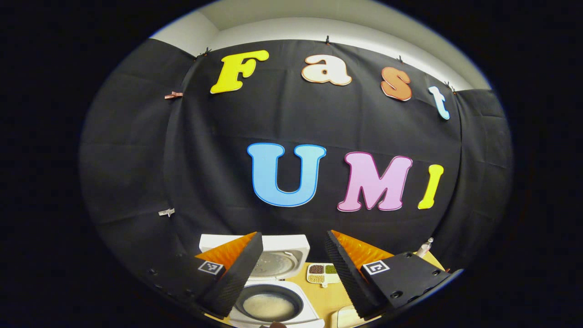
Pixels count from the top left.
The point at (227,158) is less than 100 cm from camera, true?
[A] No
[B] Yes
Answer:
[B]
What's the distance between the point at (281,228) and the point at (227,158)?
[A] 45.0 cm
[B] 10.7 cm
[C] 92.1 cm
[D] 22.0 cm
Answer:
[A]
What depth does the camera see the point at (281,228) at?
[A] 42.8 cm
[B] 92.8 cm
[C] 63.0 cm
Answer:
[C]
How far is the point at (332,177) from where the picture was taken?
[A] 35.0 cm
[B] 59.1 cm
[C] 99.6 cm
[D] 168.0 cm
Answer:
[B]
